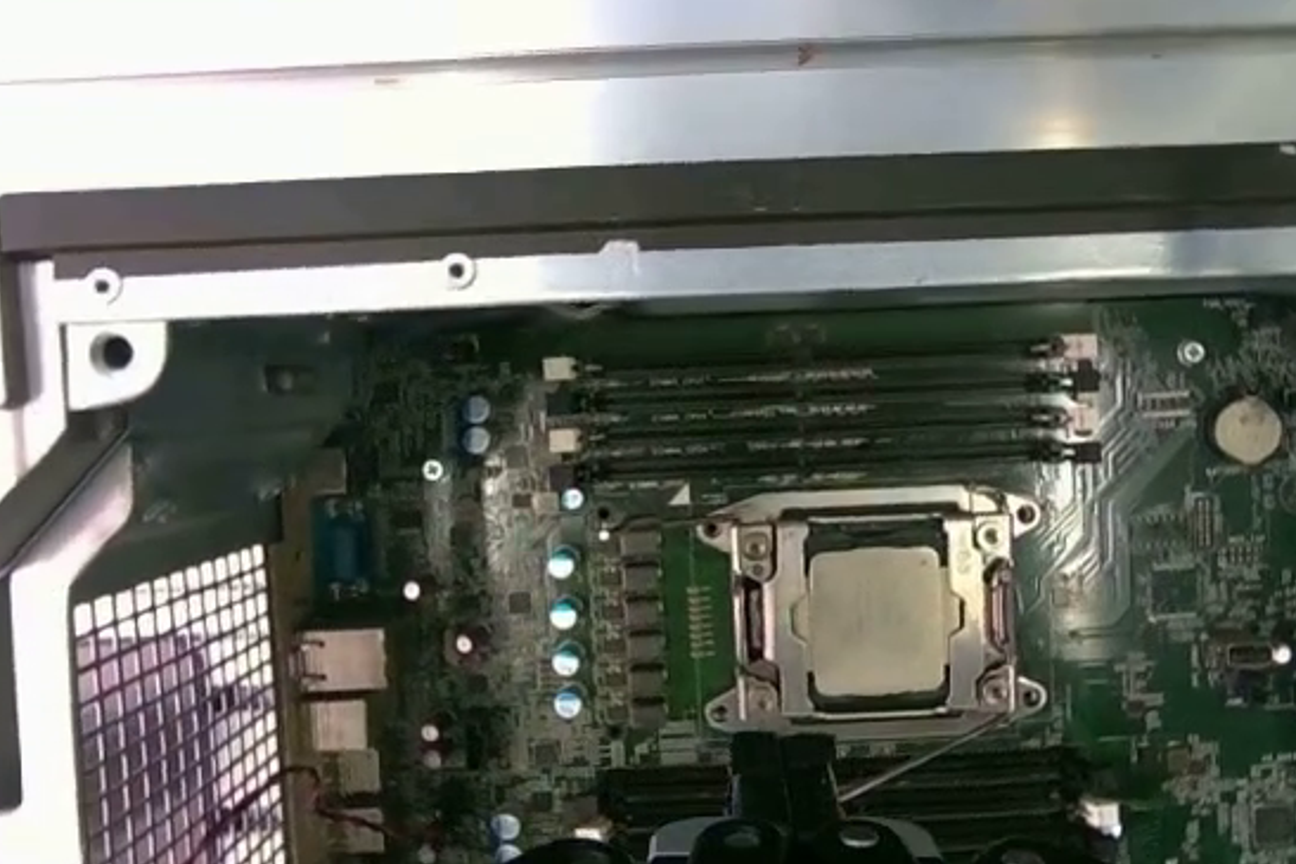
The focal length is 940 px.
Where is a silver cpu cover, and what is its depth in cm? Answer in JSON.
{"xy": [873, 595], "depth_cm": 27.4}
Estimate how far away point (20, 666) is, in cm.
14.7
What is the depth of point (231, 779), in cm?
22.0
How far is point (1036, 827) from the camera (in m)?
0.28
